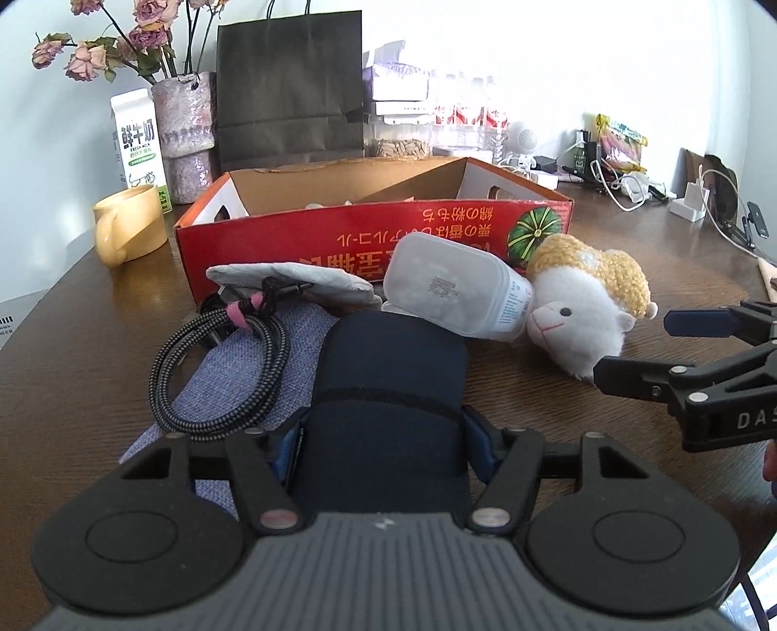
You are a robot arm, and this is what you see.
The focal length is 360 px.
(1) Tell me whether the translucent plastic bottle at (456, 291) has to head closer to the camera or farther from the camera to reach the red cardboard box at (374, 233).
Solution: Farther.
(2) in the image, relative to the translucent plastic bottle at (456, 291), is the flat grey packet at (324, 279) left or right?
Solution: Left.
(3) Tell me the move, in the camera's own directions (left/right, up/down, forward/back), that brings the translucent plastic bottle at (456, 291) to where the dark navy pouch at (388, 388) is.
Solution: Left 0.03 m, down 0.04 m, back 0.03 m.
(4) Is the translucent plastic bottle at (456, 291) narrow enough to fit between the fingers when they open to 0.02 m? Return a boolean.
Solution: False
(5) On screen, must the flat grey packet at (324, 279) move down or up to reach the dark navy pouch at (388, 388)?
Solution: Down.
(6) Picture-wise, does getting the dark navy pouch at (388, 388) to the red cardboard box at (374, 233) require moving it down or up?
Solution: Up.
